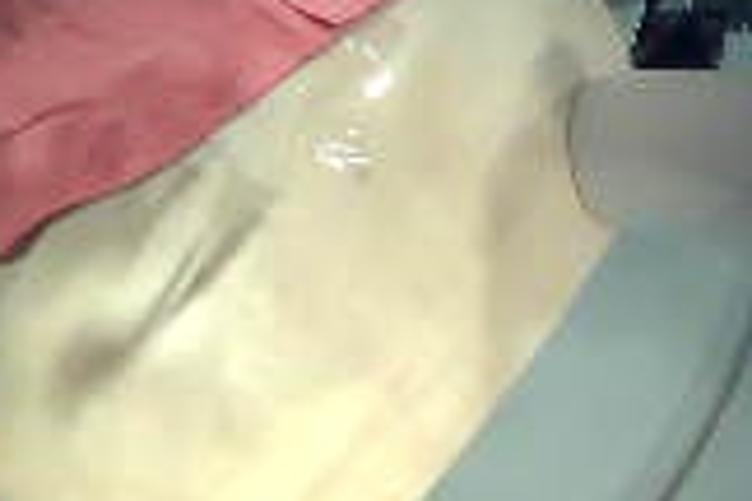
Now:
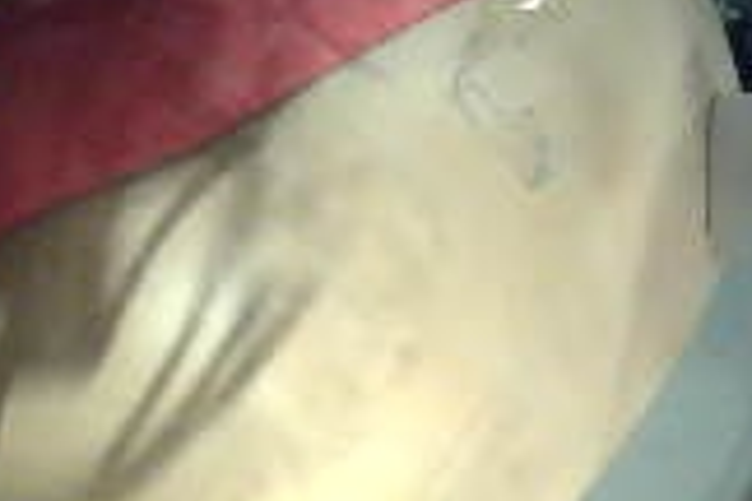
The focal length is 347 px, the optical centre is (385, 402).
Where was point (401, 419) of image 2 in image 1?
[284, 334]
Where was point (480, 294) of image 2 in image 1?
[329, 253]
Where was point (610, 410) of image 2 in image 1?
[485, 349]
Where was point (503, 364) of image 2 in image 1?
[357, 300]
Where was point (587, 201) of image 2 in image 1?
[414, 187]
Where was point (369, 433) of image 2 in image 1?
[263, 341]
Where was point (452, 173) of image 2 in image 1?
[300, 184]
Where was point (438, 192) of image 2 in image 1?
[291, 195]
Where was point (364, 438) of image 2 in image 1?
[260, 344]
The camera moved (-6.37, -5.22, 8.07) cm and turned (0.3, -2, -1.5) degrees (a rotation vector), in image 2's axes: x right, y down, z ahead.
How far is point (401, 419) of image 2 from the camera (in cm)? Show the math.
Same point in image 1: (284, 334)
Lens distortion: small
Corrected for the turn = (284, 334) rotated by (-0.3, 2, 1.5) degrees = (299, 334)
Disparity in x = 299 - 401 = -102 px
Pixels from centre = 299 - 385 = -86 px
Depth = (focal length * move right - pixels from centre * move ahead) / disparity = (347 * (-6.37) - (-86) * 8.07) / (-102) = (-2210.39 - (-694.02)) / (-102) = -1516.37 / (-102) = 14.9 cm
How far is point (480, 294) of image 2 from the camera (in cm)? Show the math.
Same point in image 1: (329, 253)
Lens distortion: too large to triangulate
Depth by eye: about 13.1 cm
